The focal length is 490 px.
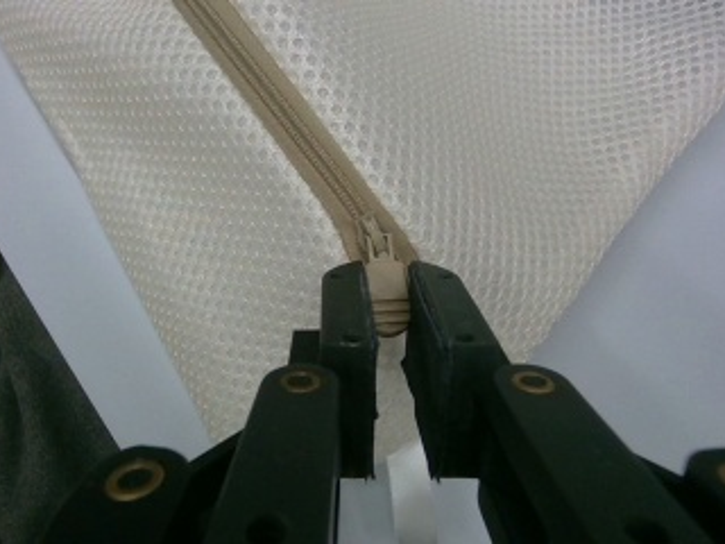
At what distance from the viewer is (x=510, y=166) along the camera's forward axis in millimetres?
146

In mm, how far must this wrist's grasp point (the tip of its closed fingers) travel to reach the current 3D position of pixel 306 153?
40

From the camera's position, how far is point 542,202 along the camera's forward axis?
0.469 feet

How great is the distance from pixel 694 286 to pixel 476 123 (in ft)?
0.291

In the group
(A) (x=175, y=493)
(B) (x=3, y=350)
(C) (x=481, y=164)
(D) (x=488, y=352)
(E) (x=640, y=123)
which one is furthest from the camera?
(B) (x=3, y=350)

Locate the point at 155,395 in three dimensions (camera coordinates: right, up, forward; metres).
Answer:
(-0.067, -0.040, 0.157)

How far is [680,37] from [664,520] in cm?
17.6

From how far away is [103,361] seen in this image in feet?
0.523

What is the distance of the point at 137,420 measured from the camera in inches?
6.10

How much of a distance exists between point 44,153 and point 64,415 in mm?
106

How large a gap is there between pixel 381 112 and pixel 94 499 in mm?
110

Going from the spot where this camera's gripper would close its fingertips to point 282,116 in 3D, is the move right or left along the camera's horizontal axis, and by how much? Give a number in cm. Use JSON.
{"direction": "left", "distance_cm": 2.5}

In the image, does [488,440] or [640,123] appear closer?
[488,440]

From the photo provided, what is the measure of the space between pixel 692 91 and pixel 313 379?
167 millimetres

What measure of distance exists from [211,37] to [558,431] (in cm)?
13.0

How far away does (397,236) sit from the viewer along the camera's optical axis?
11.5 centimetres

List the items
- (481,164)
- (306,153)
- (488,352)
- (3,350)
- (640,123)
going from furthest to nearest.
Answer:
(3,350) → (640,123) → (481,164) → (306,153) → (488,352)

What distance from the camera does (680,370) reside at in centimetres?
15.5

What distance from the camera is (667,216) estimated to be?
6.65 inches

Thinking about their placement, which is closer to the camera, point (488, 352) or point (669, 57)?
point (488, 352)

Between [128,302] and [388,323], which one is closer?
[388,323]

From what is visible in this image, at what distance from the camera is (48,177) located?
178 mm

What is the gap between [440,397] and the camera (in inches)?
3.01

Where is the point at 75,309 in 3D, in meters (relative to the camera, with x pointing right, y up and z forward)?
(-0.098, -0.013, 0.164)

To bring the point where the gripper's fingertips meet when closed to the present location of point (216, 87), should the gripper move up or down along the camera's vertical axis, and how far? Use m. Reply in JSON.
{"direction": "up", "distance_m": 0.056}

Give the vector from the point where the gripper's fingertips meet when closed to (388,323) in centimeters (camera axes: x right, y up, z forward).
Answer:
(0.1, -0.4, -1.6)

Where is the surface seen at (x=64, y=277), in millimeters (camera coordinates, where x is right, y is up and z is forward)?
(-104, -2, 167)
